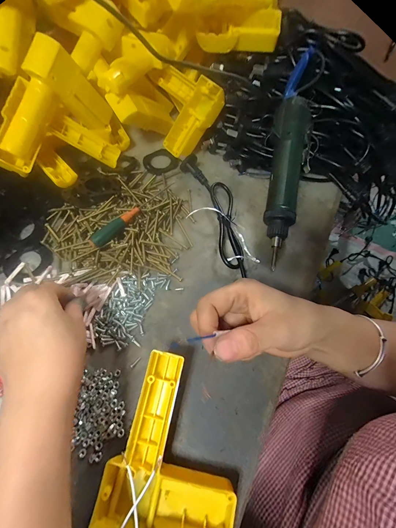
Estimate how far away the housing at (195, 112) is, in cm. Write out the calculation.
Edges: (177, 70), (177, 158)
Actual span across the line of sight ≈ 14.6 cm
Apparent span = 158 - 70 = 88 px
Focal length ≈ 240 px
Distance = focal length · actual span / apparent span = 240 · 14.6 / 88 = 39.8 cm
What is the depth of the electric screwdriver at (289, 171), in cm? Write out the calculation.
Edges: (306, 50), (272, 270)
Actual span across the line of sight ≈ 31.5 cm
Apparent span = √((306 - 272)² + (270 - 50)²) = 223 px
Distance = focal length · actual span / apparent span = 240 · 31.5 / 223 = 33.9 cm
